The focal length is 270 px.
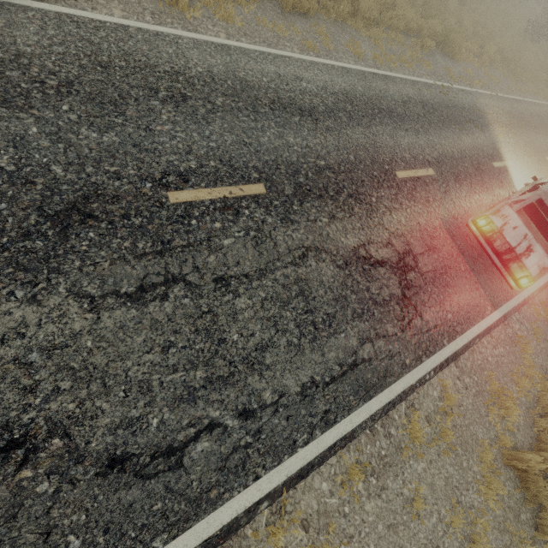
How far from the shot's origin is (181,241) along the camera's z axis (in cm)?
351

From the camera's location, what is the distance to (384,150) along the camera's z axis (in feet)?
20.8

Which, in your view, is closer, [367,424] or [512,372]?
[367,424]

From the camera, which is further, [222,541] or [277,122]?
[277,122]

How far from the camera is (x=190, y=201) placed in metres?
3.77

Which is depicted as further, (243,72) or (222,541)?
(243,72)

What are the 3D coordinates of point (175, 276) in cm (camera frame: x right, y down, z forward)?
(-120, 3, 332)

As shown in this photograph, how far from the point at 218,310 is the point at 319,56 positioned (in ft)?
24.6

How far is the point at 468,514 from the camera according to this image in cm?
407

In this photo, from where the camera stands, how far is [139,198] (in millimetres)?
3492

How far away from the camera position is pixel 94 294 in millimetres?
2908

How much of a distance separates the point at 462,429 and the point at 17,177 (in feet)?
23.7

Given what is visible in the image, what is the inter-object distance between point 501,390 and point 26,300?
739 cm

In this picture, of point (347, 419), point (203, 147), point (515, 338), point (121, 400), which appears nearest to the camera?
point (121, 400)

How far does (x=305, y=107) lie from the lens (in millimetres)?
5738

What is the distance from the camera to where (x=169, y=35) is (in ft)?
16.4

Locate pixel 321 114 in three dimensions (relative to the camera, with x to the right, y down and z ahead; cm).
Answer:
(102, -342, 588)

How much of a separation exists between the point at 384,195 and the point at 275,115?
269cm

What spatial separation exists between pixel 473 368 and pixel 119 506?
5.90 m

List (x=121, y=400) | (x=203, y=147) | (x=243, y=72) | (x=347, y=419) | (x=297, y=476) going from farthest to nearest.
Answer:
(x=243, y=72) → (x=203, y=147) → (x=347, y=419) → (x=297, y=476) → (x=121, y=400)

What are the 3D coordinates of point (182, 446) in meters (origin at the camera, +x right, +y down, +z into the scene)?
(-0.93, 1.76, 2.79)

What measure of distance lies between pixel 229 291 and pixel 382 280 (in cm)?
277

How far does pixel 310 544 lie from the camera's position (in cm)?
311
